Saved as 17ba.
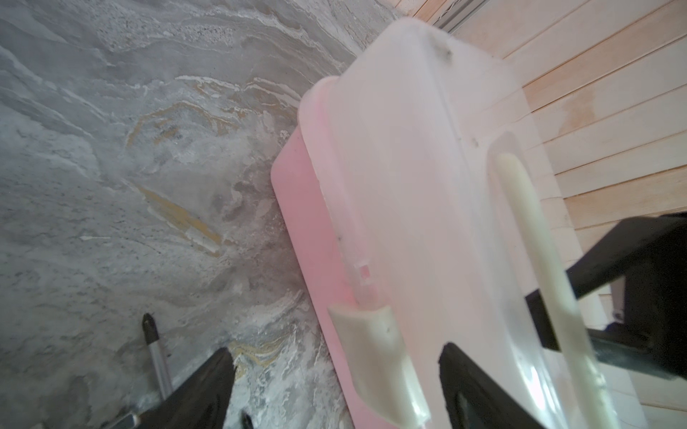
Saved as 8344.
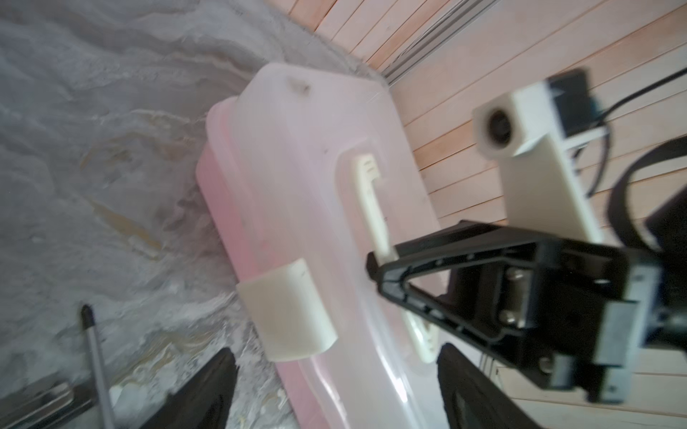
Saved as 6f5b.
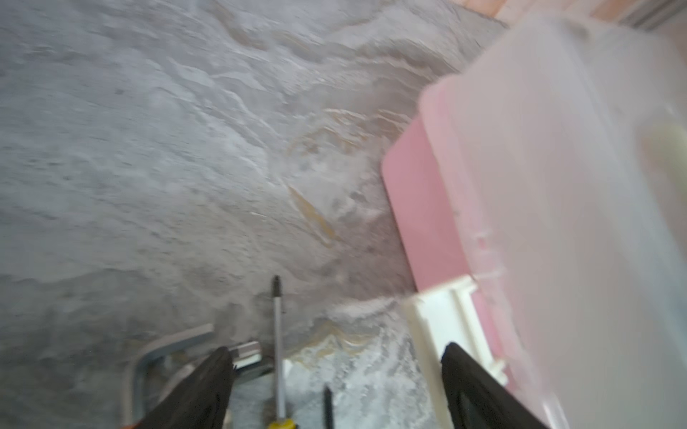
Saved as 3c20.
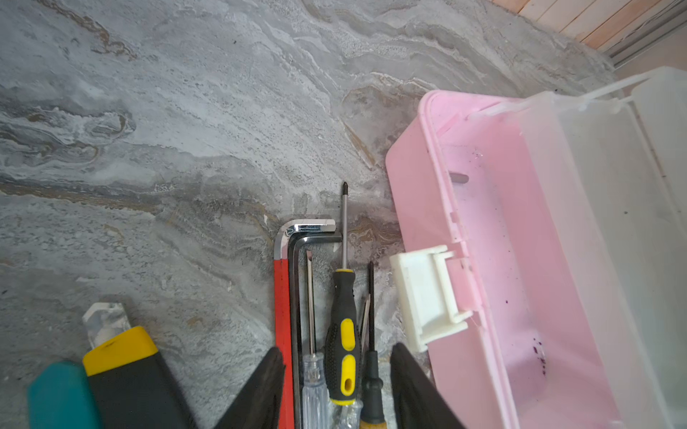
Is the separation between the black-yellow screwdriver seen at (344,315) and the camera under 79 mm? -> no
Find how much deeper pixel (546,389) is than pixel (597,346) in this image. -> roughly 69 mm
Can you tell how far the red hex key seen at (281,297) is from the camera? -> roughly 175 mm
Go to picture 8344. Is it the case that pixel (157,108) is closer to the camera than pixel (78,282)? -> no
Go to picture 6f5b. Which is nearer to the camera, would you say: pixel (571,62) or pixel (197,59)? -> pixel (571,62)
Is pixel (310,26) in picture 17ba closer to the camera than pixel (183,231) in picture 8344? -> no
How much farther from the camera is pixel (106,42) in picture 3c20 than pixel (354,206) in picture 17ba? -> 67 mm
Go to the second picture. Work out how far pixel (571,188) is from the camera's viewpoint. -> roughly 121 mm
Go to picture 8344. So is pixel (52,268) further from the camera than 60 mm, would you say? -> yes
